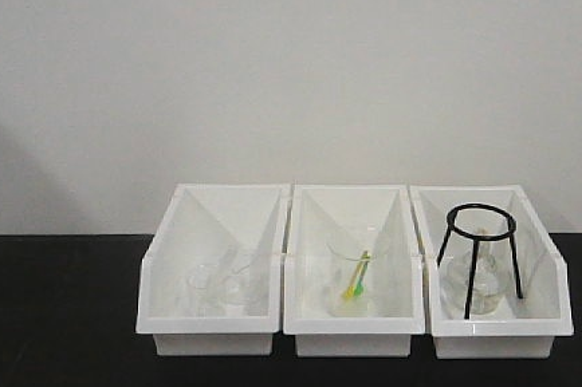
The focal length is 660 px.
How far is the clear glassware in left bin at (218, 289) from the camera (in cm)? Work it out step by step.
Edges: (185, 289), (251, 289)
True size ≈ 8.4 cm
Apparent size = 251 − 185 = 66 px
Distance = focal length × true size ÷ apparent size = 660 × 8.4 ÷ 66 = 84.0 cm
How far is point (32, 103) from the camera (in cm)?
92.3
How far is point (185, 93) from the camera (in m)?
0.905
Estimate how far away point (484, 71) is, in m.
0.897
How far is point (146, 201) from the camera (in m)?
0.977
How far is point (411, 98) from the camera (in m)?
0.917
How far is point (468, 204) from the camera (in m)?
0.895
